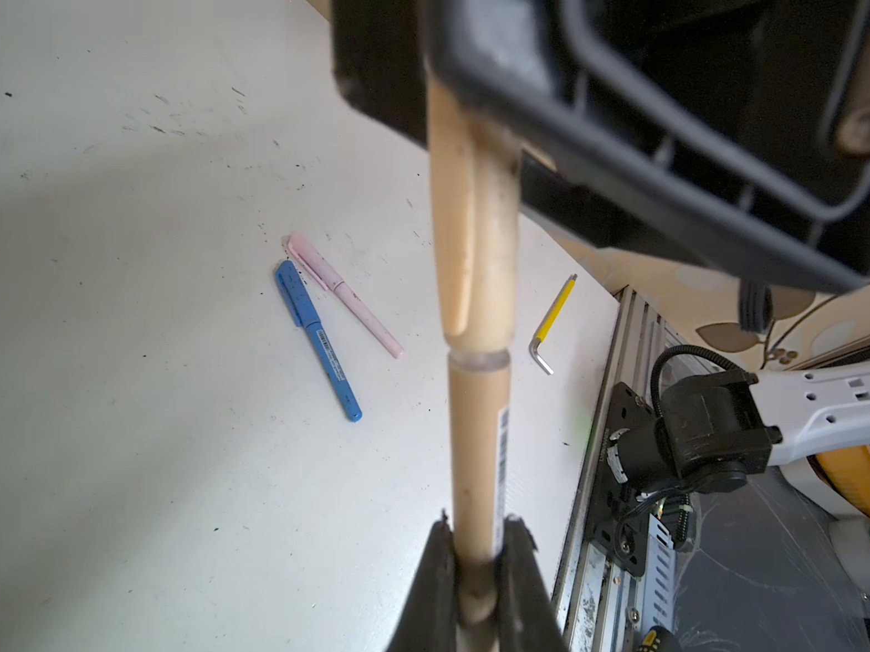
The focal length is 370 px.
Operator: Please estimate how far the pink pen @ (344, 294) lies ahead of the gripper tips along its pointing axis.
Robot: 24.5 cm
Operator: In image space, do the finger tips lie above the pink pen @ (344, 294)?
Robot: No
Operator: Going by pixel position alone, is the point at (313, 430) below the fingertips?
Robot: No
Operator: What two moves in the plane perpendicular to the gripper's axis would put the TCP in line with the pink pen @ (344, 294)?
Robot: Left 11.3 cm, down 3.2 cm
